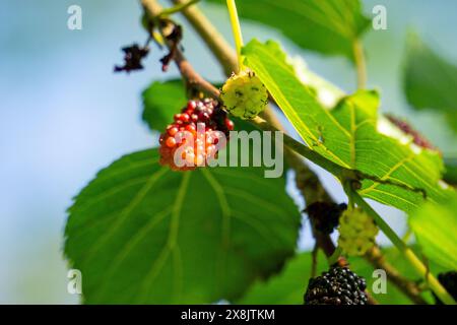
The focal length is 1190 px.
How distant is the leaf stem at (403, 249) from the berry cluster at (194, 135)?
5.0 centimetres
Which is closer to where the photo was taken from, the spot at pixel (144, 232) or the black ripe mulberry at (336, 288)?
the black ripe mulberry at (336, 288)
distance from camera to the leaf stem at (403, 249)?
24.7 centimetres
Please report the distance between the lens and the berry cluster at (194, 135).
25.4 centimetres
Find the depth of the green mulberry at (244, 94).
24.2 centimetres
